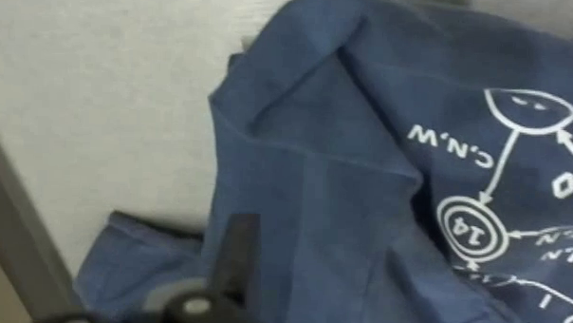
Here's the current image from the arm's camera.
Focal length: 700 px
Input: Tell me the distance from the camera to the surface at column 162, row 250. [millimeters]
Output: 333
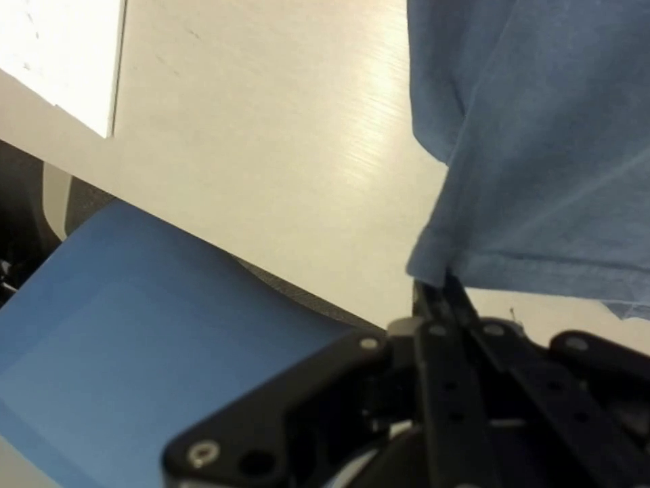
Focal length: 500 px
Input: Tell me the distance from the camera to the surface at column 368, row 240. [millimeters]
Output: 387
